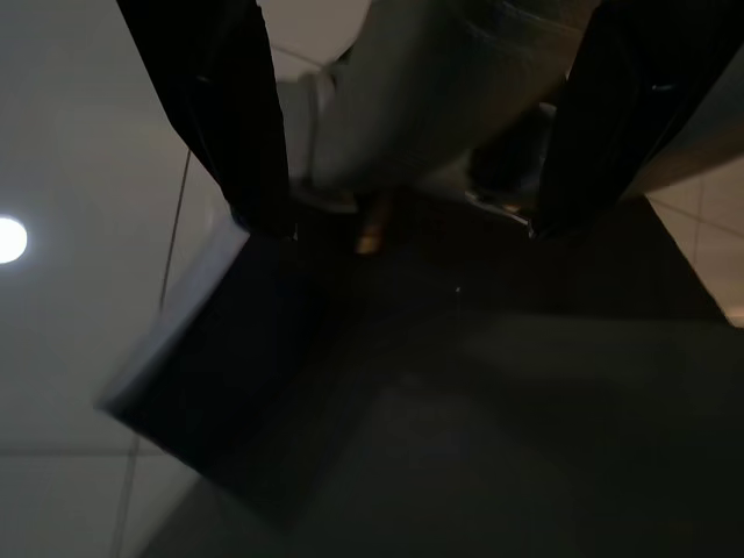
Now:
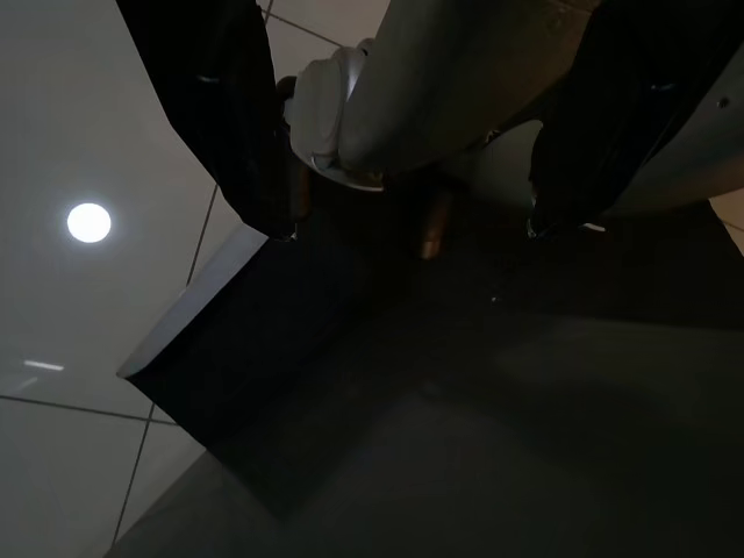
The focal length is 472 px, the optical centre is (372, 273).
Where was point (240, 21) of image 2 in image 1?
on the gripper
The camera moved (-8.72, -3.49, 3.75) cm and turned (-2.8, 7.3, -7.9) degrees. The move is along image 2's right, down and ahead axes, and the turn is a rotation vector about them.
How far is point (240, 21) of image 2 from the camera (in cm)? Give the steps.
Same point in image 1: it moves with the camera, so can't triangulate
Estimated depth ≈ 7.0 cm
